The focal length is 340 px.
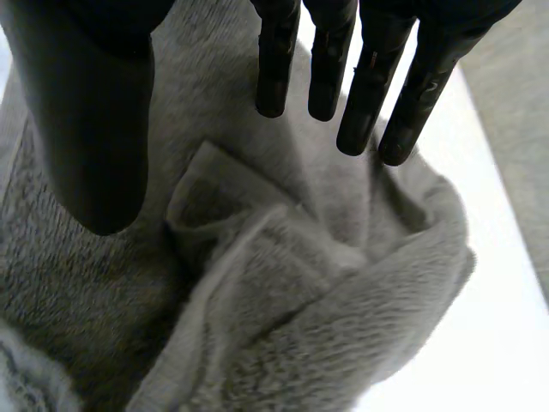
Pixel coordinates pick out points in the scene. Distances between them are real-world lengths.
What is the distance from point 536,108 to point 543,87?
0.138ft

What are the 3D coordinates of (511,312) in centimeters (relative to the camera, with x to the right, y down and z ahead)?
(33.5, 15.3, 46.7)

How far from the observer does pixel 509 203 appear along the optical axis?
62.1 cm

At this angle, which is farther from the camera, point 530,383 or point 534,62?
point 534,62

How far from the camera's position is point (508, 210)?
1.997ft

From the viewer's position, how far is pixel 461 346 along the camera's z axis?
381 millimetres

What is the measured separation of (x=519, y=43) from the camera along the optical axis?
68.6 cm

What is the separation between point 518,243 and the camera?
0.575 metres

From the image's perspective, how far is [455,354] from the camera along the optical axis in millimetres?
371

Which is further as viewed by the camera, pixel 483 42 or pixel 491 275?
pixel 483 42

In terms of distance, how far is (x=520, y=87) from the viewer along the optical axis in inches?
26.08

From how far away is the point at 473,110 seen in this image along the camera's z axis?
0.705 m

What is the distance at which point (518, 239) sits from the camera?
1.903 ft

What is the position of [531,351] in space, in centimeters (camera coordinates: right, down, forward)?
(35.4, 20.2, 45.7)

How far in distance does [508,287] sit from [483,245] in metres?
0.069

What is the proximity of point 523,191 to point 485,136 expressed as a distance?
14.1 cm

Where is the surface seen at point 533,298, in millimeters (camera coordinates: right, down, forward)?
(412, 149, 526)

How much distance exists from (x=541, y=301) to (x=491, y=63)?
1.629 ft

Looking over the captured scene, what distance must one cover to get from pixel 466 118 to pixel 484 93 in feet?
0.373

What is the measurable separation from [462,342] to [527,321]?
17.7 cm
